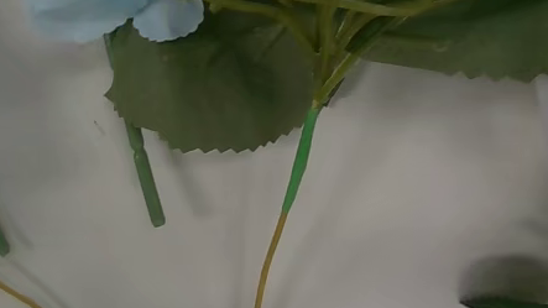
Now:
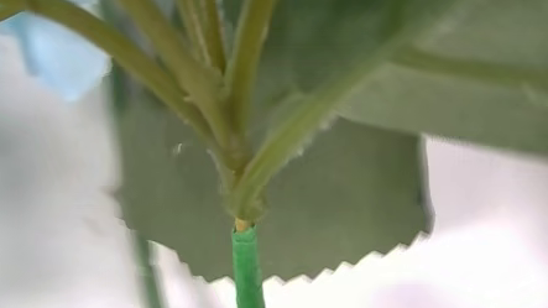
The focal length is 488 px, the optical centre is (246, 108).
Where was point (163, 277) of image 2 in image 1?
[153, 158]
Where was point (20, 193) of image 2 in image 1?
[37, 100]
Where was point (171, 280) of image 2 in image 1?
[159, 160]
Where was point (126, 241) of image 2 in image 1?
[122, 132]
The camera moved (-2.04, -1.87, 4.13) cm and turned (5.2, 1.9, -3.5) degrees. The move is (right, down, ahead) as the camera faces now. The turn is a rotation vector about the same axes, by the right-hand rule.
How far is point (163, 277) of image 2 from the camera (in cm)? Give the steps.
Match in image 1: (153, 158)
Lens distortion: small
Corrected for the turn = (153, 158) rotated by (-5.2, -1.9, 3.5) degrees = (130, 197)
Shift in y = 197 - 277 = -80 px
Pixels from centre = 197 - 108 = 89 px
Depth = (focal length × move down - pixels from centre × move ahead) / shift = (488 × (-1.87) - 89 × 4.13) / (-80) = (-912.56 - 367.57) / (-80) = -1280.13 / (-80) = 16.0 cm
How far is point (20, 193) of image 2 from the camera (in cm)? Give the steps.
Match in image 1: (37, 100)
Lens distortion: small
Corrected for the turn = (37, 100) rotated by (-5.2, -1.9, 3.5) degrees = (17, 131)
Shift in y = 131 - 193 = -62 px
Pixels from centre = 131 - 108 = 23 px
Depth = (focal length × move down - pixels from centre × move ahead) / shift = (488 × (-1.87) - 23 × 4.13) / (-62) = (-912.56 - 94.99) / (-62) = -1007.55 / (-62) = 16.3 cm
